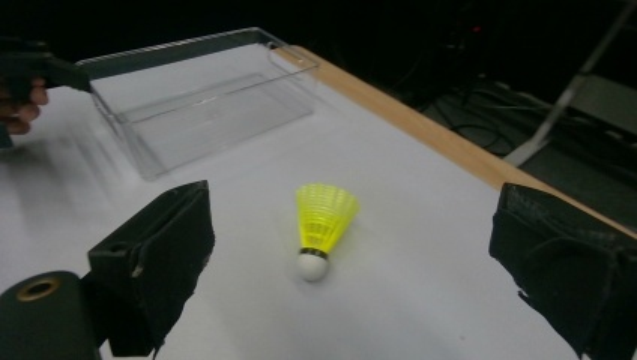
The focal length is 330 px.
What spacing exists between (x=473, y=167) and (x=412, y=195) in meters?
0.139

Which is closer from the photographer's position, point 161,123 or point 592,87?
point 161,123

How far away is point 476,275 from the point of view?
31.6cm

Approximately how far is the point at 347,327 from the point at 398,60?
1660 millimetres

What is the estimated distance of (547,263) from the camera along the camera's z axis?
0.238 ft

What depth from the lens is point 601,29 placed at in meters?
1.607

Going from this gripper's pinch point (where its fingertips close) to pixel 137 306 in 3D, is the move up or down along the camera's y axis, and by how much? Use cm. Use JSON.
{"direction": "down", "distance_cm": 1.6}

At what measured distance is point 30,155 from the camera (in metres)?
0.372

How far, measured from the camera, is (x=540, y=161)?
1.612m

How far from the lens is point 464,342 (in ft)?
0.881

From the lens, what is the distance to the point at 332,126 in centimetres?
47.3

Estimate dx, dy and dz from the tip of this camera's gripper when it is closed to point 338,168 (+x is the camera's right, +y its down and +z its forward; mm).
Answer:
(17, -20, 296)

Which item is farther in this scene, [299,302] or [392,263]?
[392,263]

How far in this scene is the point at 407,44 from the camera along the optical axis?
1.618m

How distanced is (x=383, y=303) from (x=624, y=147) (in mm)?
2133

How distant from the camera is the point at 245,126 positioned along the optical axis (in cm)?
41.2

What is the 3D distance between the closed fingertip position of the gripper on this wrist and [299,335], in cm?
19.3

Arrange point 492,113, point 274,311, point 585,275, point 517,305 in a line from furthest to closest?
point 492,113 → point 517,305 → point 274,311 → point 585,275

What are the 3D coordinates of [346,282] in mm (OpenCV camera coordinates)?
(26, 95, 299)

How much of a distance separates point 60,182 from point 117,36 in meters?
0.616

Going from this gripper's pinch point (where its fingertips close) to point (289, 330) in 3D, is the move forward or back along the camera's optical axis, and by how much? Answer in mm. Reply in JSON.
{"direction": "forward", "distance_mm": 151}

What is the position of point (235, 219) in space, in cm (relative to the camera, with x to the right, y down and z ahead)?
(-8.5, 4.1, 33.6)

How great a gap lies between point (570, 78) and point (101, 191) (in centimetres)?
222.1

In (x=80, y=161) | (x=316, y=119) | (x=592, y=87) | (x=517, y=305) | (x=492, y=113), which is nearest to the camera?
(x=517, y=305)

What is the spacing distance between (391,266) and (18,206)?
0.372 m

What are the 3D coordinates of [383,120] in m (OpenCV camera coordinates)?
(0.100, -0.090, 0.497)

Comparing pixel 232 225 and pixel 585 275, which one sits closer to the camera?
pixel 585 275
